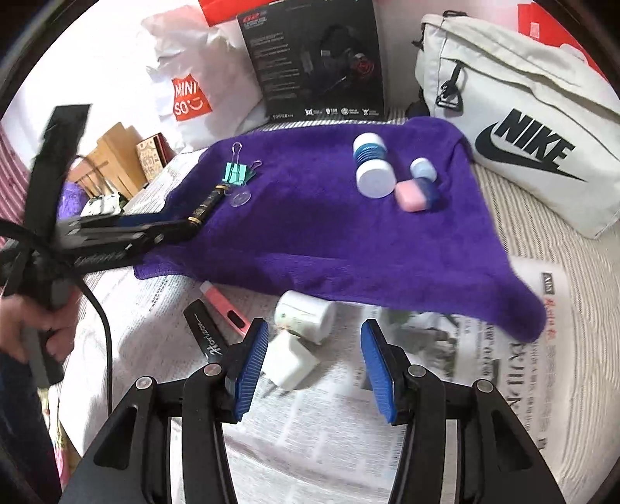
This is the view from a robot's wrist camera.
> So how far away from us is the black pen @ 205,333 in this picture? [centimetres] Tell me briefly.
The camera is 16.5 cm from the black pen @ 205,333.
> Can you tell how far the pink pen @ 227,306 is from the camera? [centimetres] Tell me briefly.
The depth is 17.1 cm.
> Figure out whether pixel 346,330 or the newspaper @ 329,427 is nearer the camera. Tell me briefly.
The newspaper @ 329,427 is nearer.
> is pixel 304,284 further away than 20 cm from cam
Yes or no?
no
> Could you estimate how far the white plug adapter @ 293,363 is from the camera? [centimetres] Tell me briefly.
I'd say 13.0 cm.
